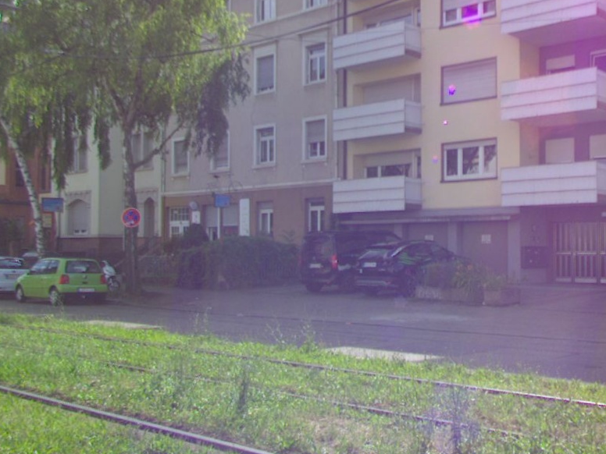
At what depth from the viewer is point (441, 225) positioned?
2877 centimetres

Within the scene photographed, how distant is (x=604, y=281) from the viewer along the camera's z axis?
25138 mm

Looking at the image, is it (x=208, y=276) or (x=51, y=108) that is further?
(x=51, y=108)

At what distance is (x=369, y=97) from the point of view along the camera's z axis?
3187cm

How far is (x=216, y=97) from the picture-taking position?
26.1 meters

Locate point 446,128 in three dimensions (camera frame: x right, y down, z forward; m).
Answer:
(5.28, -3.55, 28.22)

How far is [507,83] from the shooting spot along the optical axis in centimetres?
2503

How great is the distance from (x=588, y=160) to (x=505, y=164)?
278 cm

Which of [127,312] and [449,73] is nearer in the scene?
[127,312]

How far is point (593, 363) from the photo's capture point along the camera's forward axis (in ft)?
33.8

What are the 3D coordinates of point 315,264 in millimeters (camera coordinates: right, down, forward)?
(438, 1172, 25152)

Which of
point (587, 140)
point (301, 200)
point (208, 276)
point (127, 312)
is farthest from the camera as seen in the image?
point (301, 200)

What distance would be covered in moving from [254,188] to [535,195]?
1521 centimetres

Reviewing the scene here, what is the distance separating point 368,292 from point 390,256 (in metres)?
1.76

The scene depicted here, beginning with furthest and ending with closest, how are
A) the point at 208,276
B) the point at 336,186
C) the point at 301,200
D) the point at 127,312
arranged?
the point at 301,200, the point at 336,186, the point at 208,276, the point at 127,312

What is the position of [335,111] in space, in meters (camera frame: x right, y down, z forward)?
(1.33, -4.43, 30.98)

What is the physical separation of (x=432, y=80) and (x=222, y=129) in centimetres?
791

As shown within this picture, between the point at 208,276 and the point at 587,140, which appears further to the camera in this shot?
the point at 208,276

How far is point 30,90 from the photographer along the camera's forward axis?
103ft

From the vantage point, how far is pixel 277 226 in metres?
34.9

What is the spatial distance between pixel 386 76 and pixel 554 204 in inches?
377

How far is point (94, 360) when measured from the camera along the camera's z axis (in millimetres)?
10965

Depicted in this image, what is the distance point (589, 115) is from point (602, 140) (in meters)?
1.29
